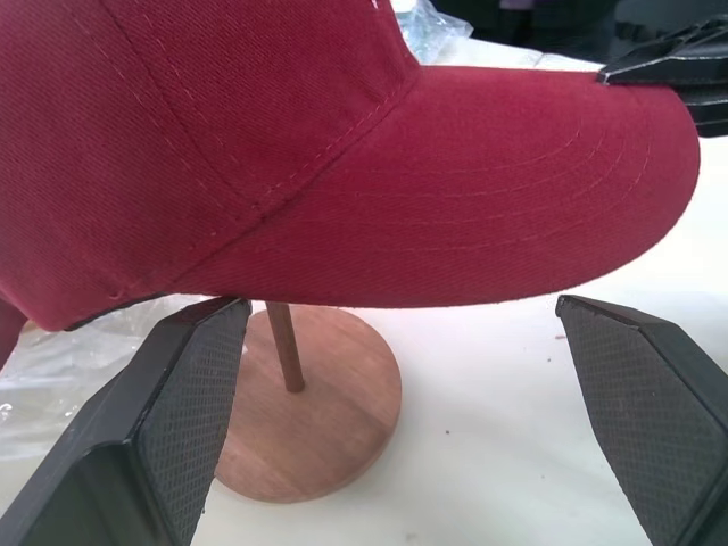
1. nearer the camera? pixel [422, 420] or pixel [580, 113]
pixel [580, 113]
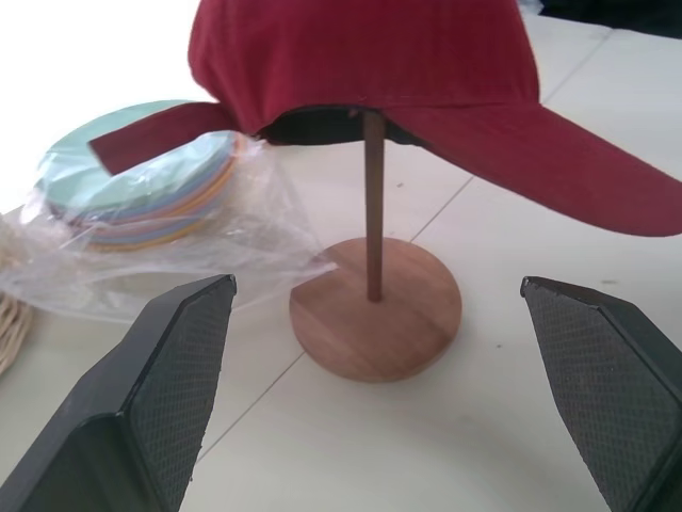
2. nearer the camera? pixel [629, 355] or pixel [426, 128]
pixel [629, 355]
